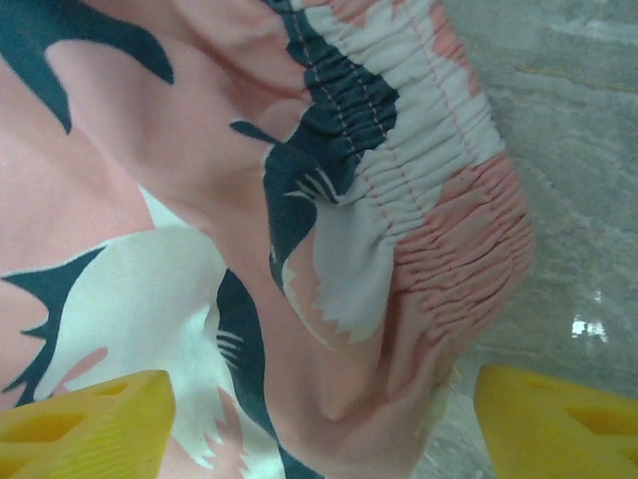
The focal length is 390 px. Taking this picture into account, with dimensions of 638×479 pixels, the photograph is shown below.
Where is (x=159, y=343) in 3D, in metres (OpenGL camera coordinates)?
(-0.048, -0.031, -0.115)

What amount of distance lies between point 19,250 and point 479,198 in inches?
5.37

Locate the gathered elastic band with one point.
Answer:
(439, 200)

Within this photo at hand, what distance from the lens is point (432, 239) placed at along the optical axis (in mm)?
93

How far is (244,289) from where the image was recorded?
101 millimetres

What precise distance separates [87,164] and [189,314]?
0.052 m

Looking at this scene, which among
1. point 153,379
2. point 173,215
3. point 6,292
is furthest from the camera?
point 6,292

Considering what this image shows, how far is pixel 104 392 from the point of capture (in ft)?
0.257

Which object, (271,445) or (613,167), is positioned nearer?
(613,167)

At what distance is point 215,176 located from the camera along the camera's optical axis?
8.9 centimetres

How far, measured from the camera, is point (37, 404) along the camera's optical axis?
0.073 m

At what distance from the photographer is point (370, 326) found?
0.090m

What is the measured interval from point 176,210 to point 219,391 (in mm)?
52

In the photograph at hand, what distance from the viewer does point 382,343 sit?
9.3 centimetres

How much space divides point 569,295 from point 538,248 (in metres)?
0.014

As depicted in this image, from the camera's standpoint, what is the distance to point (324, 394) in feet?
0.306

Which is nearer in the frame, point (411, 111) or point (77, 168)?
point (411, 111)

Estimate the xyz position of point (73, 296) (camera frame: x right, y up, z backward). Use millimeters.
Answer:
(-78, -18, -122)
